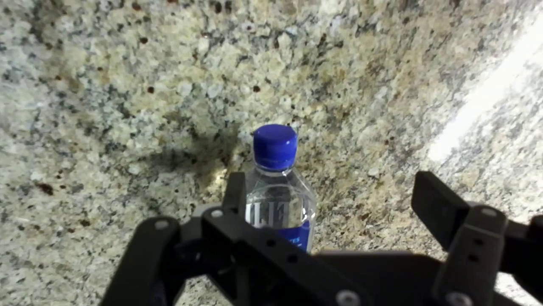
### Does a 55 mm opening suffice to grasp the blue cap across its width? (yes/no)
Yes

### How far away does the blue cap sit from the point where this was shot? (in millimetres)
205 mm

